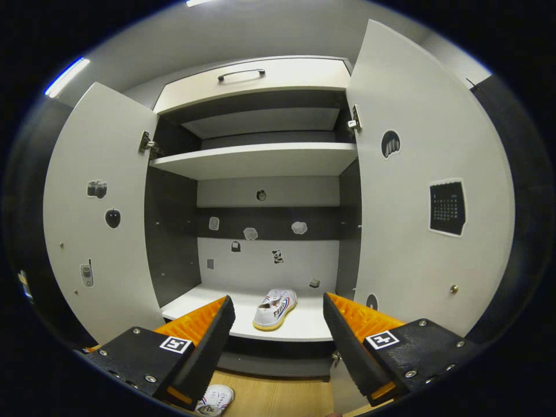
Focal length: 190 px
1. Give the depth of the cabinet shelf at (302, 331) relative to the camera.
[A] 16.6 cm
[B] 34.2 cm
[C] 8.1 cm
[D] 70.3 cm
[B] 34.2 cm
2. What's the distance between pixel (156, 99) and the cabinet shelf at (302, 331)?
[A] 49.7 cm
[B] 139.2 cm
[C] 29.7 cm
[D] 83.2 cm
[D] 83.2 cm
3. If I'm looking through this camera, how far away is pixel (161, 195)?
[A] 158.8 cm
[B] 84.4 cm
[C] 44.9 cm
[C] 44.9 cm
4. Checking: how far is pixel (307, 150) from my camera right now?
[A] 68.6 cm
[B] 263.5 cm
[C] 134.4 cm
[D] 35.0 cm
[D] 35.0 cm
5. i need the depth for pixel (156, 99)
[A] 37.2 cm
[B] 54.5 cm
[A] 37.2 cm
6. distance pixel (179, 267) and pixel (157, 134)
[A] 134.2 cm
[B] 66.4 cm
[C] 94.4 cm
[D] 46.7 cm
[D] 46.7 cm
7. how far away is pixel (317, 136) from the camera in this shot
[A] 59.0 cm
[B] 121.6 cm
[A] 59.0 cm
